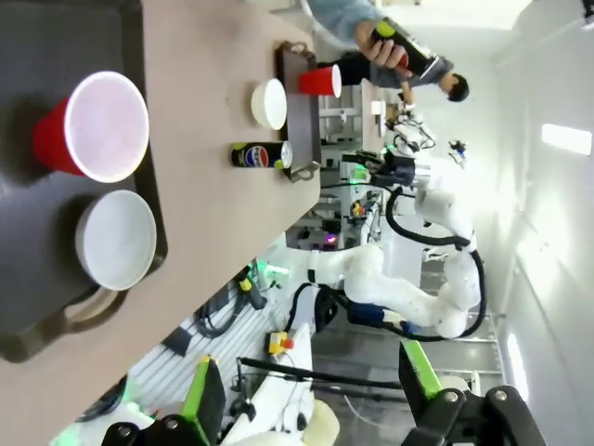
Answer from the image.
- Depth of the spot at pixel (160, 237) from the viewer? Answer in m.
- around 0.448 metres
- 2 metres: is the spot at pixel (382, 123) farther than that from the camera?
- yes
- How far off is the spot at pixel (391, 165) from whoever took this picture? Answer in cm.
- around 79.9 centimetres
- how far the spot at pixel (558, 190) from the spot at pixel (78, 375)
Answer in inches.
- around 151.5 inches
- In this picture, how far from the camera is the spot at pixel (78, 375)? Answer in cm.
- around 32.9 centimetres
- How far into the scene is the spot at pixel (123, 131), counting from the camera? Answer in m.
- around 0.293 metres
